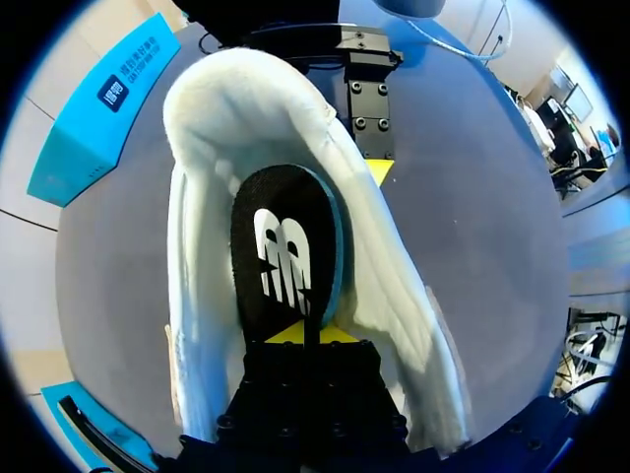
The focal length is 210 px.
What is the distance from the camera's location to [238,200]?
0.338ft

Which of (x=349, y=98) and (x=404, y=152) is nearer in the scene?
(x=349, y=98)

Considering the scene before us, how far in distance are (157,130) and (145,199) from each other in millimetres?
102

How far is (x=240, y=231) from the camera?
105 mm

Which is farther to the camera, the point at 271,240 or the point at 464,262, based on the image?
the point at 464,262

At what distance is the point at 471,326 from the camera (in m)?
0.126

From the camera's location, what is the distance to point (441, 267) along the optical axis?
0.136 meters

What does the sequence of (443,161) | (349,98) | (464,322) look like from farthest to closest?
(443,161)
(464,322)
(349,98)

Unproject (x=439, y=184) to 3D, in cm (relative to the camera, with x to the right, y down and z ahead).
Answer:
(10.6, -4.7, 14.7)

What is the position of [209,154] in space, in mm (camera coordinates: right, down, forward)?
(-39, -33, 66)

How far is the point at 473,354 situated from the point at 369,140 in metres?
0.188

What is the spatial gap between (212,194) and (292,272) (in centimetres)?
5.4

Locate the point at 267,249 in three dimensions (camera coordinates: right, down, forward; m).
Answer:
(-0.023, 0.004, 0.105)

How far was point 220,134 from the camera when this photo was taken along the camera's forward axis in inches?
2.39

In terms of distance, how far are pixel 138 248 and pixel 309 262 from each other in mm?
185

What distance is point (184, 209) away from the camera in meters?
0.068

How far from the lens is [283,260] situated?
0.339ft

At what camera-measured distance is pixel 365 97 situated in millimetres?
85

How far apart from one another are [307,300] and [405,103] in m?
0.204

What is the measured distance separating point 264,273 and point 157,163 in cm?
19.4

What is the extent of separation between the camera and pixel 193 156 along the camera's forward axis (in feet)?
0.198

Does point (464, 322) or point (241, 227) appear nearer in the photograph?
point (241, 227)

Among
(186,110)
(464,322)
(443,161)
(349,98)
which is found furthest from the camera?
(443,161)
